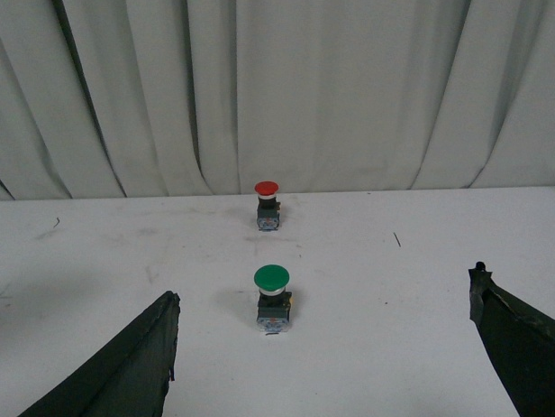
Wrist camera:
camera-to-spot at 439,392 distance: 34.5 cm
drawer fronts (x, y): not in this picture
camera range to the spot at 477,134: 62.3 cm
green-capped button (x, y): 272,296
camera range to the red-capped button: 57.8 cm
